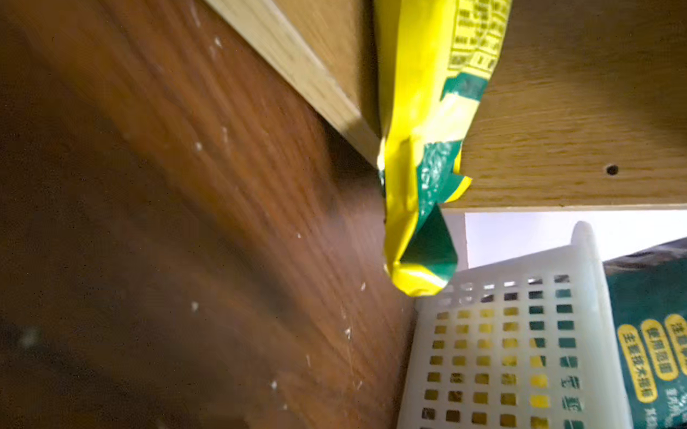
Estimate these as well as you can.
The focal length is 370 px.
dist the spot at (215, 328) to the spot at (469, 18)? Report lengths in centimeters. About 9.2cm
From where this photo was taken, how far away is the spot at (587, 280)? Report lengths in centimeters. About 20.1cm
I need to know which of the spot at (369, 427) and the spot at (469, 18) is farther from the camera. The spot at (369, 427)
